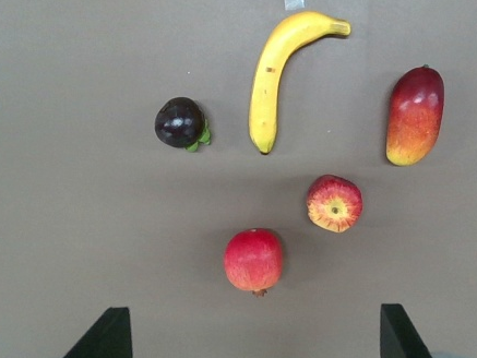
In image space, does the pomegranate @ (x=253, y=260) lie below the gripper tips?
No

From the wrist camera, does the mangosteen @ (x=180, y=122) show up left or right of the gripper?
Left

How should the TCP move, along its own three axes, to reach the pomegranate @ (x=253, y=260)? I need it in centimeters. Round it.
Left by 3 cm, down by 10 cm, forward by 35 cm

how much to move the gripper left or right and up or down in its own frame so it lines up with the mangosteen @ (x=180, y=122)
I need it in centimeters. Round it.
Left by 11 cm, up by 7 cm

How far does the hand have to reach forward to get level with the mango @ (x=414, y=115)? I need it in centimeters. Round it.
33 cm

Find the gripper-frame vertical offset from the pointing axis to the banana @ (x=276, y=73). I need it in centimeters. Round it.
Up by 13 cm

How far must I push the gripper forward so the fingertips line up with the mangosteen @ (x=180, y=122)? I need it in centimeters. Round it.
35 cm

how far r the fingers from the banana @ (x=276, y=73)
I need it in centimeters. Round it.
38 cm

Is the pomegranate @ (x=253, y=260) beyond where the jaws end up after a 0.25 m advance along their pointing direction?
Yes

